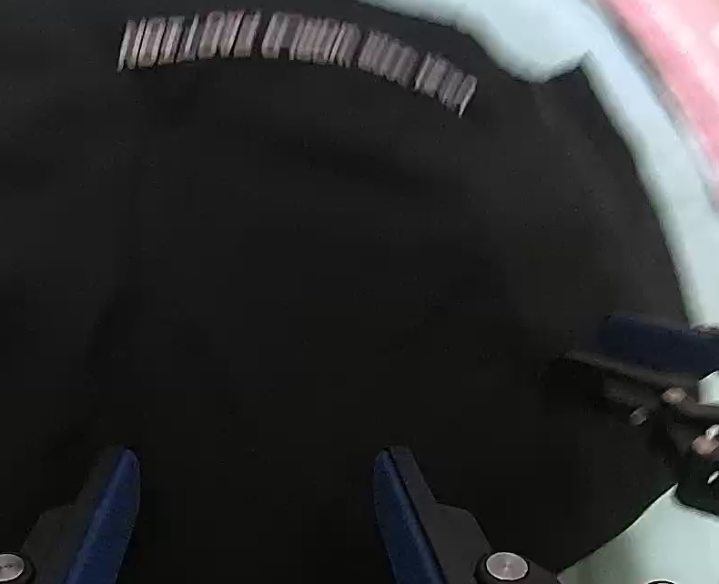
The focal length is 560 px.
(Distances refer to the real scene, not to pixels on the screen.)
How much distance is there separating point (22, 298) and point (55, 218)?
3.0 centimetres

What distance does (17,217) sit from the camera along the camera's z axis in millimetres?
157

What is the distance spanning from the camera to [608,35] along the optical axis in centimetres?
60.8

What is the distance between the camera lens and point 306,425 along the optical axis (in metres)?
0.18

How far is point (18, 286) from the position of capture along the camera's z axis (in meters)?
0.15

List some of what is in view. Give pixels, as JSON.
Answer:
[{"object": "garment", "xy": [183, 327]}]

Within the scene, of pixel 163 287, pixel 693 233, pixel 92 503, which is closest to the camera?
pixel 92 503

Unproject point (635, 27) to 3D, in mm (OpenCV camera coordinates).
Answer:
(401, -364, 661)

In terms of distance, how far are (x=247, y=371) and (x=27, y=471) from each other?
7.6 centimetres

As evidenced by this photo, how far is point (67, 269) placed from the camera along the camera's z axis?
160 mm

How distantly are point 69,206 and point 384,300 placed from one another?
0.12m

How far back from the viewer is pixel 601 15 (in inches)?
24.86

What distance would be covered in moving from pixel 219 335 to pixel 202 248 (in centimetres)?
3.0

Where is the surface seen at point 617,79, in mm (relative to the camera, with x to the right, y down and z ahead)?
(290, -229, 542)

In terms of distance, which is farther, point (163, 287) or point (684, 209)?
point (684, 209)

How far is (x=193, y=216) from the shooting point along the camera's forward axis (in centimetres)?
18.6

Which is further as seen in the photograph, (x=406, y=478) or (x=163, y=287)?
(x=163, y=287)

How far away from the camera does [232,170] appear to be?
196 millimetres
